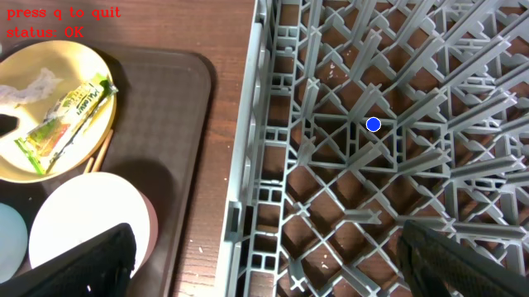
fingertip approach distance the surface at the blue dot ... 0.213 m.
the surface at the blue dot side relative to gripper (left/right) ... Right.
